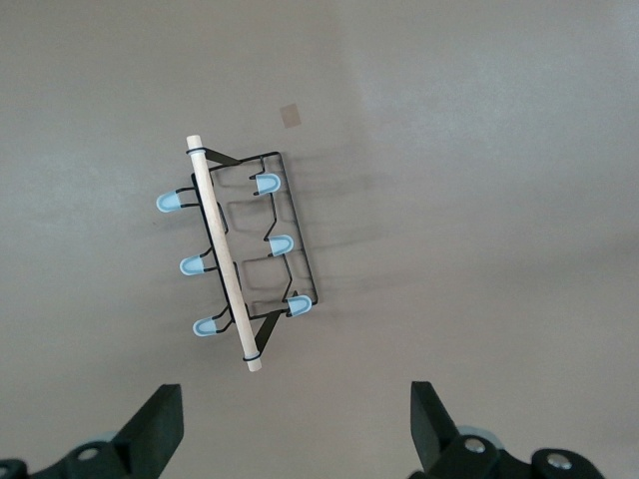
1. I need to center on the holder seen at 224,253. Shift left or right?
Left.
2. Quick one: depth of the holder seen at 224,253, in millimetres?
382 mm.
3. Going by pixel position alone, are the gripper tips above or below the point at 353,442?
Above.
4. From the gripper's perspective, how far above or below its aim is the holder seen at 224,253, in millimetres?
Up 33 mm.
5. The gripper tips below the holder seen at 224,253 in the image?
Yes.
